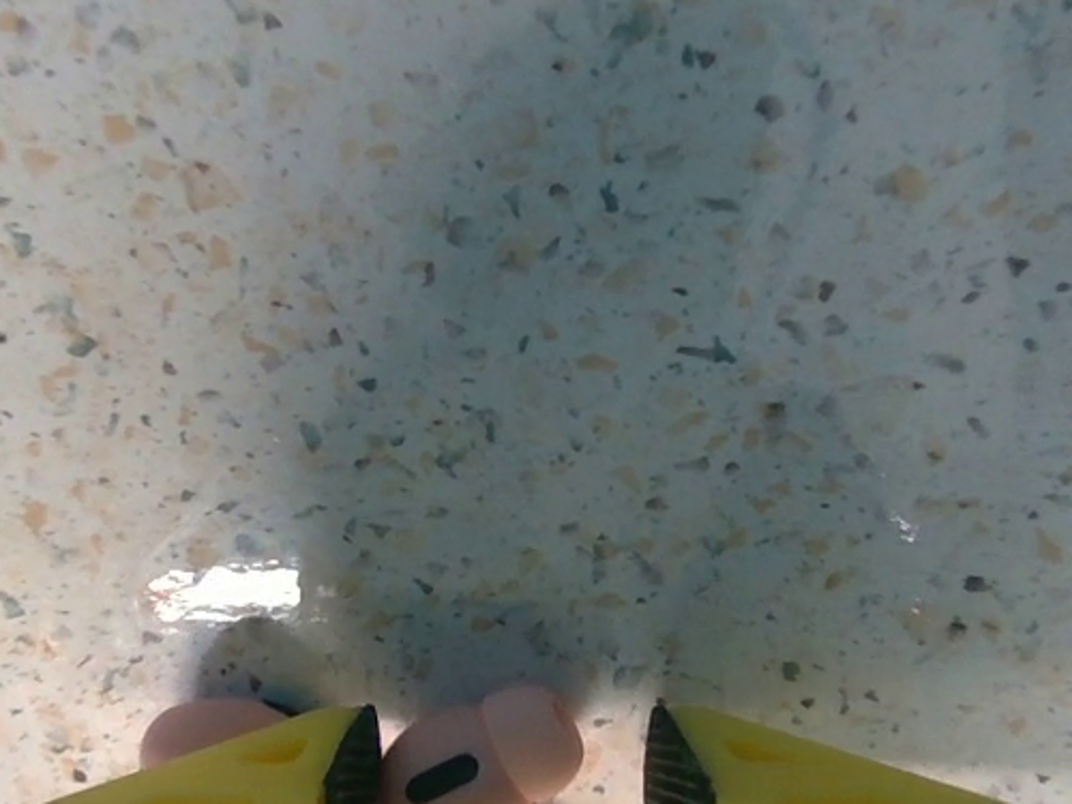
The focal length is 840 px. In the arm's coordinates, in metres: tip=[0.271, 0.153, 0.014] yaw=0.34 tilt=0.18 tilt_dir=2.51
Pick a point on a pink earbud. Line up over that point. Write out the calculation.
Pink earbud: pixel (455, 770)
Going straight down, the gripper lands at: (512, 749)
Error right in the image ~ -0.006 m
Error up in the image ~ 0.002 m
Image right, in the arm's axes = (cos(yaw), sin(yaw)) = (cos(0.34), sin(0.34)) = (0.943, 0.333)
Image up, in the arm's axes = (-sin(yaw), cos(yaw)) = (-0.333, 0.943)
Move = error right * image right + error up * image up = -0.006 * (0.943, 0.333) + 0.002 * (-0.333, 0.943) = (-0.006, 0.000) m
Target = tip + move = (0.271, 0.153) + (-0.006, 0.000) = (0.265, 0.153) m
Distance to move = sqrt((-0.006)**2 + 0.000**2) = 0.006 m
Already lined up (within 0.02 m)? 0.006 < 0.02, so yes
